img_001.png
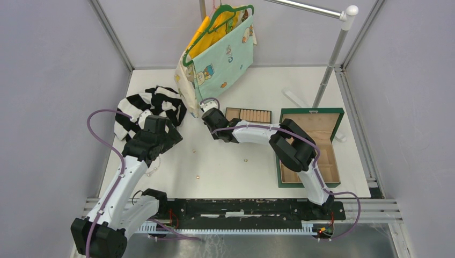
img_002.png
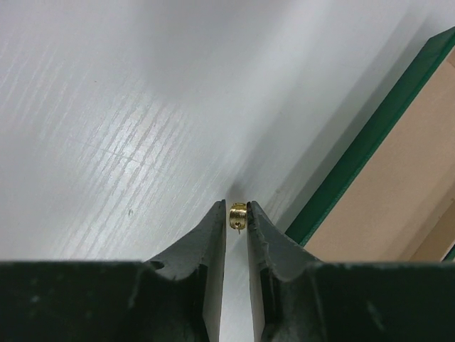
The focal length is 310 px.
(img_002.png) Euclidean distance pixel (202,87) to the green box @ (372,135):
86 millimeters
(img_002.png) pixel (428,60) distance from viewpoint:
138 millimeters
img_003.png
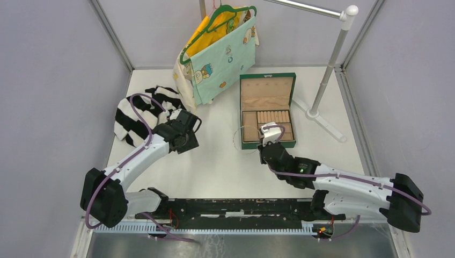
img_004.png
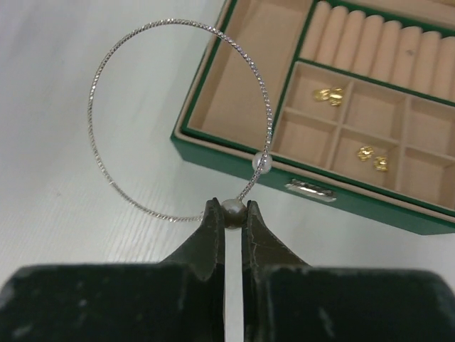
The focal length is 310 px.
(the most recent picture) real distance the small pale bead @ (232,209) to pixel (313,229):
164 millimeters
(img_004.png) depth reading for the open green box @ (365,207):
237 millimeters
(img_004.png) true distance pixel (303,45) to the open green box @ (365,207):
140 millimeters
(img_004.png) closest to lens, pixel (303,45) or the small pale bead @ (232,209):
the small pale bead @ (232,209)
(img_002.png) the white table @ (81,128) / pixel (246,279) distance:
115 millimeters
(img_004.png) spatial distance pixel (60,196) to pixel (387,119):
296 millimeters
